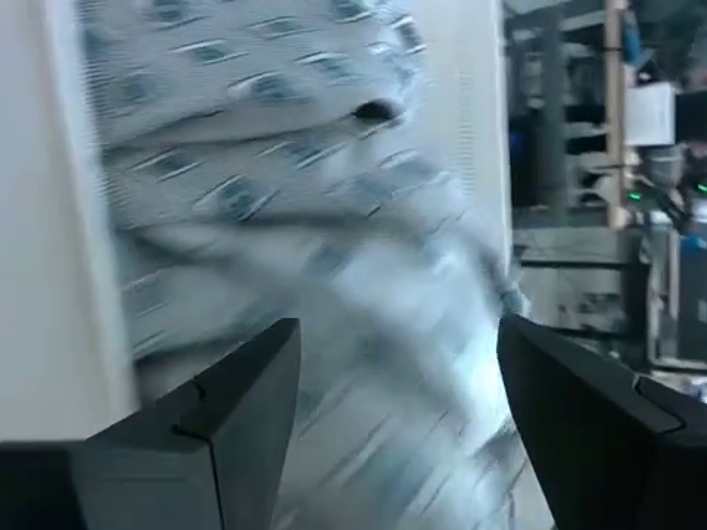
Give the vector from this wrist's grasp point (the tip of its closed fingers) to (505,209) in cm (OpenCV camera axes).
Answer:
(10.0, -5.9, 24.5)

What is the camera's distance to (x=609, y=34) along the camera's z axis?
266.4cm

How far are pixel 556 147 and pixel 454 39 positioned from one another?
242.7 cm

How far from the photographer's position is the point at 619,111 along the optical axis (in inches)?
106.40

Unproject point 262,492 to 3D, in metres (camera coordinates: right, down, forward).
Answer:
(-0.015, 0.039, 0.081)

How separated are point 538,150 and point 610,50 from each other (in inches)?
31.34

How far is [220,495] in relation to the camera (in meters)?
0.064

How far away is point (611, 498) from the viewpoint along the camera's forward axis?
0.065 metres

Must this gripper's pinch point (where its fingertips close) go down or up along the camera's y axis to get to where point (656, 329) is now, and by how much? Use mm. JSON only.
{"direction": "down", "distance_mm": 375}

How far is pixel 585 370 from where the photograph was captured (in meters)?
0.075

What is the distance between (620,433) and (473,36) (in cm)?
33.2

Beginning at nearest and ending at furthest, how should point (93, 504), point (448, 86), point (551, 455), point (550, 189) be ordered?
point (93, 504), point (551, 455), point (448, 86), point (550, 189)

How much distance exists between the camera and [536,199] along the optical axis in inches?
99.11

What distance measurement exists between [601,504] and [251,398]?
54mm

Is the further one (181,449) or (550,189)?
(550,189)

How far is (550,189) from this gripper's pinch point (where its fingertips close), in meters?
2.639

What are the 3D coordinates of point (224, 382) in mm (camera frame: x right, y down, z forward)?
(-20, 18, 74)

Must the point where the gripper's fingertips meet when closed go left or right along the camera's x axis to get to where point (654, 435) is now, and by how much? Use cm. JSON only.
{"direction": "right", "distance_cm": 2.3}

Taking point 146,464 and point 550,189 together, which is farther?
point 550,189

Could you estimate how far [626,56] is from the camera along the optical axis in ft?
8.888

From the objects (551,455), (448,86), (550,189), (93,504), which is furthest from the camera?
(550,189)

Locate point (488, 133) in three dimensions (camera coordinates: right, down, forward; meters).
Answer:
(0.098, -0.096, 0.345)

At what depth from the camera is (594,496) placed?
0.069 meters

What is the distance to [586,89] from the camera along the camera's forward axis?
274.6cm

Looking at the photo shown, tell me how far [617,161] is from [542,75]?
0.706 meters

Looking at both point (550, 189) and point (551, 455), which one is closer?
point (551, 455)

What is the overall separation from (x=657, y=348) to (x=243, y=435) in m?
3.402
